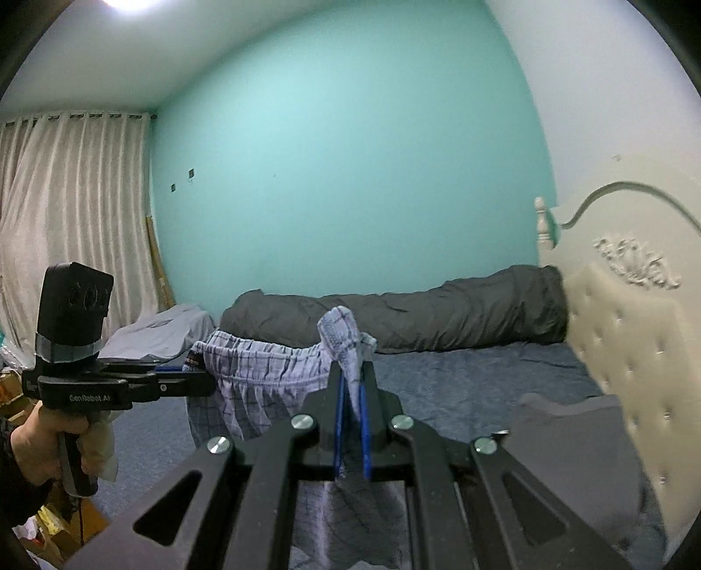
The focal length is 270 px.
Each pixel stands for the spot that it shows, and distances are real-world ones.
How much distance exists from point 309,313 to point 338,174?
0.723 meters

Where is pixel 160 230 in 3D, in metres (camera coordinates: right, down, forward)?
(-1.712, -0.590, 1.934)

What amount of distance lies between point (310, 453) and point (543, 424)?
34.4 centimetres

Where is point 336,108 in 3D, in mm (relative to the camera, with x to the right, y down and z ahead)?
(-74, -994, 1184)

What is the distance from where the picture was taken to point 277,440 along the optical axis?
7.1 centimetres

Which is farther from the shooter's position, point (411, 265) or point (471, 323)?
point (411, 265)

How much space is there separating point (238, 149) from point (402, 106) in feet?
3.443

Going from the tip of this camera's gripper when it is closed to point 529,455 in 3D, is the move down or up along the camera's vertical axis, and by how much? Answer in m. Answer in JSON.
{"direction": "down", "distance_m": 0.161}

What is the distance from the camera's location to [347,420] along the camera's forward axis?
102mm

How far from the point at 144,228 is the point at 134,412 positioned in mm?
1737

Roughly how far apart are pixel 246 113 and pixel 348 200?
97.9 centimetres

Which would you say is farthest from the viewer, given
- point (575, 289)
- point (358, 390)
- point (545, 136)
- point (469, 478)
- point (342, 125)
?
point (342, 125)

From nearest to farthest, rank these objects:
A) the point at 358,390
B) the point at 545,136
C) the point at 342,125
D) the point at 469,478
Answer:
the point at 469,478
the point at 358,390
the point at 545,136
the point at 342,125

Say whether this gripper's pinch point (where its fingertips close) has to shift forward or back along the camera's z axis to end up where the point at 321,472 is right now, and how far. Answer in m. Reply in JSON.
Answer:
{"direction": "back", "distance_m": 0.064}

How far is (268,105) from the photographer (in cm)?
130.1

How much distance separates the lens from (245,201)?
153.0 centimetres

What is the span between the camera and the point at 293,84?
121.2cm

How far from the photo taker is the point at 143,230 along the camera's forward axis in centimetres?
180.4

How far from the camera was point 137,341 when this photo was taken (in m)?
1.302

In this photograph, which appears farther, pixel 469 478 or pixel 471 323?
pixel 471 323

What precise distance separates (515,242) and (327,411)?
1299mm

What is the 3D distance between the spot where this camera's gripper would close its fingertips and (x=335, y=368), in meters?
0.018

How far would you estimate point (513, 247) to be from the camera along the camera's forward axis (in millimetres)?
1091

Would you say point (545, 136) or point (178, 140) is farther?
point (178, 140)

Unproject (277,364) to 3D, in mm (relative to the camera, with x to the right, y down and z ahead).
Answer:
(-43, 40, 152)

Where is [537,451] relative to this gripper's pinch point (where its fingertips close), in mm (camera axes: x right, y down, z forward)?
(233, 157, 103)

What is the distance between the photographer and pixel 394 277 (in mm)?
1328
